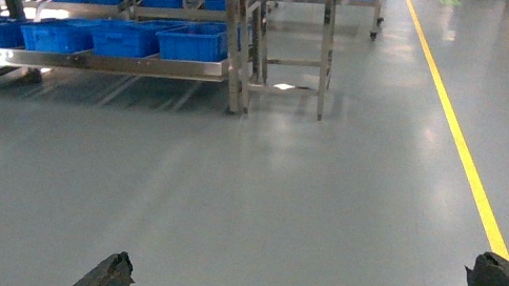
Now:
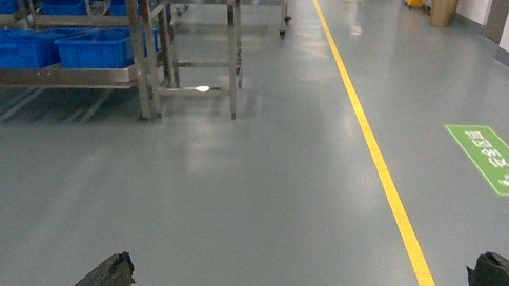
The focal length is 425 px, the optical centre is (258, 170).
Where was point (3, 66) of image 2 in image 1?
[108, 54]
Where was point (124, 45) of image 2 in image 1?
[220, 40]
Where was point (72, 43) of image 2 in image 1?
[171, 35]
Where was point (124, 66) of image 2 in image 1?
[218, 60]
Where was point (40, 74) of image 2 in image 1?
[140, 63]
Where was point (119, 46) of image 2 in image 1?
[215, 40]
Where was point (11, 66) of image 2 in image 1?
[114, 54]
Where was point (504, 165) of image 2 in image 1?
out of view
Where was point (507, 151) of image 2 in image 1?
out of view
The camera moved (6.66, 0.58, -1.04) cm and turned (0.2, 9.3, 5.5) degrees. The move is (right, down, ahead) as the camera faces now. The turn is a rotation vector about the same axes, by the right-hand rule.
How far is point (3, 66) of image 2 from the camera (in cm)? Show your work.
Match in image 1: (108, 54)
Lens distortion: small
Without the rotation = (108, 54) rotated by (-0.2, -9.3, -5.5) degrees = (14, 66)
Disparity in x = 14 - 3 = 11 px
Pixels from centre = 14 - 258 = -244 px
Depth = (focal length * move right - pixels from centre * move ahead) / disparity = (425 * 6.66 - (-244) * (-1.04)) / 11 = (2830.5 - 253.76) / 11 = 2576.74 / 11 = 234.2 cm
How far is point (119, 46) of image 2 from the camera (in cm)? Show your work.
Match in image 1: (215, 40)
Lens distortion: small
Without the rotation = (215, 40) rotated by (-0.2, -9.3, -5.5) degrees = (131, 46)
Disparity in x = 131 - 119 = 12 px
Pixels from centre = 131 - 258 = -127 px
Depth = (focal length * move right - pixels from centre * move ahead) / disparity = (425 * 6.66 - (-127) * (-1.04)) / 12 = (2830.5 - 132.08) / 12 = 2698.42 / 12 = 224.9 cm
